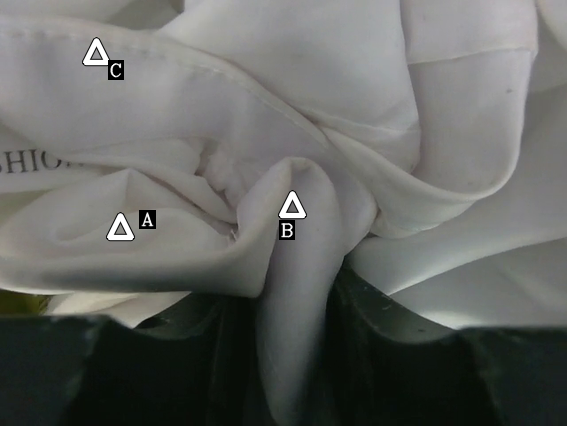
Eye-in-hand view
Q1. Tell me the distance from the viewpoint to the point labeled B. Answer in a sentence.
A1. The point labeled B is at a depth of 4.2 inches.

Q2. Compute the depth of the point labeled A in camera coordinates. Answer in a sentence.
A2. From the lens, the point labeled A is about 4.3 inches away.

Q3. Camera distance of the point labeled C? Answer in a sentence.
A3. Judging by eye, the point labeled C is 4.1 inches from the camera.

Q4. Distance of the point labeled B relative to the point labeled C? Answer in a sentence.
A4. The 3D distance between the point labeled C and the point labeled B comes to 3.0 inches.

